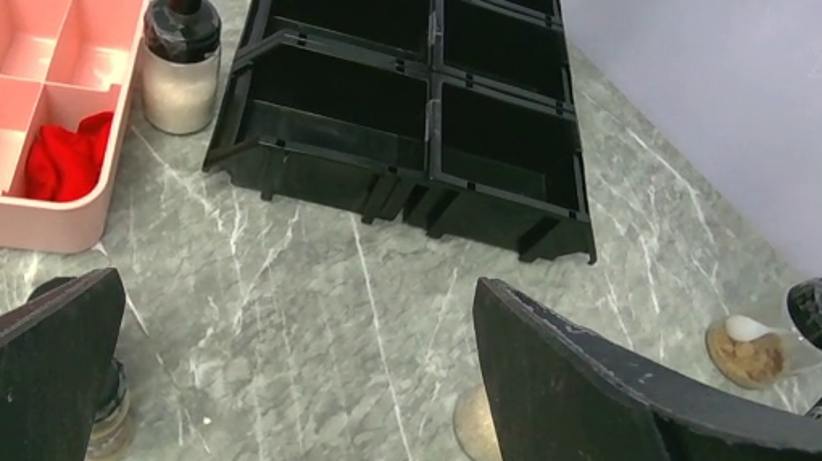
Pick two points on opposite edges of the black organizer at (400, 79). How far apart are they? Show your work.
True size ~ 31.6 cm
Edges: (244, 30), (576, 119)
Size in pixels = sqrt((576 - 244)**2 + (119 - 30)**2) = 344 px
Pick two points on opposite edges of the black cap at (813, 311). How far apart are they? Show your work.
True size ~ 5.0 cm
Edges: (813, 279), (813, 344)
Size in pixels = 344 - 279 = 65 px
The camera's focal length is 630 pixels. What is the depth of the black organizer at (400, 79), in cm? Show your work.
Distance from the camera = focal length * true size / size in pixels = 630 * 31.6 / 344 = 57.9 cm
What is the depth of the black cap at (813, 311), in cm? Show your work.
Distance from the camera = focal length * true size / size in pixels = 630 * 5.0 / 65 = 48.5 cm
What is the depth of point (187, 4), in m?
0.461
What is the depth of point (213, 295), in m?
0.485
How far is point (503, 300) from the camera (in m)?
0.125
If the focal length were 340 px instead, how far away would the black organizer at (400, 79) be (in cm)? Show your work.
Distance from the camera = focal length * true size / size in pixels = 340 * 31.6 / 344 = 31.2 cm
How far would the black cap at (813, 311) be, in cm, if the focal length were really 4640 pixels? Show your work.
Distance from the camera = focal length * true size / size in pixels = 4640 * 5.0 / 65 = 356.9 cm
